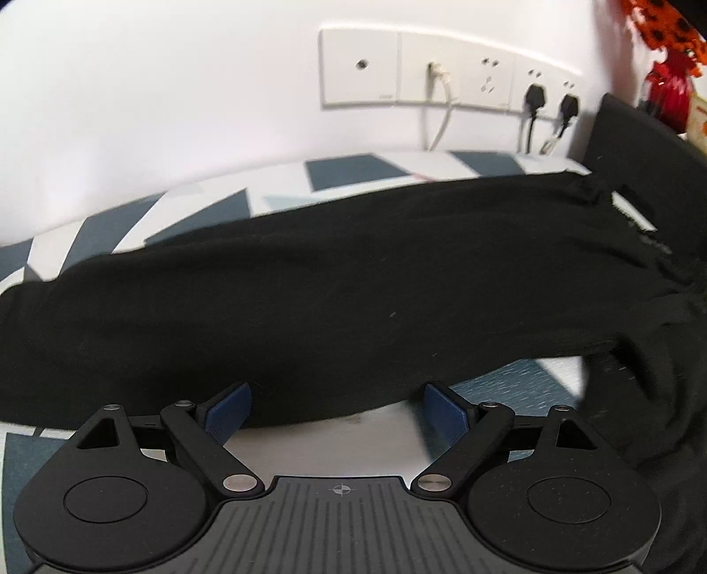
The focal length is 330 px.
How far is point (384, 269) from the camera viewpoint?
0.608 feet

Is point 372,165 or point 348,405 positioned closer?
point 348,405

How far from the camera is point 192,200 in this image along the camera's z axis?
0.255m

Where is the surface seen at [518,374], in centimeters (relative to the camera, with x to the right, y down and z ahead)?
(8.5, 3.0, 13.8)

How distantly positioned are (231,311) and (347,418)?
75 millimetres

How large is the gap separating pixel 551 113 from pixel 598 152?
0.330 ft

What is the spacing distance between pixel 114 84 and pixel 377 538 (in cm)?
37.8

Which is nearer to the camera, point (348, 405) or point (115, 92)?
point (348, 405)

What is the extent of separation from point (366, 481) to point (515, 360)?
116 millimetres

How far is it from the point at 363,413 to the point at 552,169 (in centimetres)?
38.4

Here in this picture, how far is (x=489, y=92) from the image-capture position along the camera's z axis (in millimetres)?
327

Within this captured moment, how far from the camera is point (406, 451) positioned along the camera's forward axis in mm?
118

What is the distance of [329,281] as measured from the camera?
18.0cm

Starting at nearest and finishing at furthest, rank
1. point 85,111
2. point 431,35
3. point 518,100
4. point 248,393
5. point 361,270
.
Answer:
point 248,393 → point 361,270 → point 85,111 → point 431,35 → point 518,100

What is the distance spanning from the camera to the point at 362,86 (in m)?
0.297

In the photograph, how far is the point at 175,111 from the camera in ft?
0.851

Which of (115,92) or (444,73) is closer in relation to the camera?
(115,92)

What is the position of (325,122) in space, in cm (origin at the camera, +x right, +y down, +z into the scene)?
(-1.2, -20.1, 31.7)

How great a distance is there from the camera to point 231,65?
245 mm

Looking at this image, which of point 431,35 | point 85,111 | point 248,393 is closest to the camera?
point 248,393

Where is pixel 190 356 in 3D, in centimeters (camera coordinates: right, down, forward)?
(-6.6, 2.1, 13.9)

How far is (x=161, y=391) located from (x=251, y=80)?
0.960 feet

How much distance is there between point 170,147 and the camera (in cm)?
28.3
